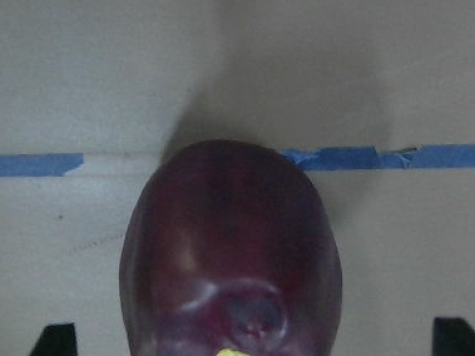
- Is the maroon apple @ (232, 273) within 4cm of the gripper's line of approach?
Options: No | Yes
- Yes
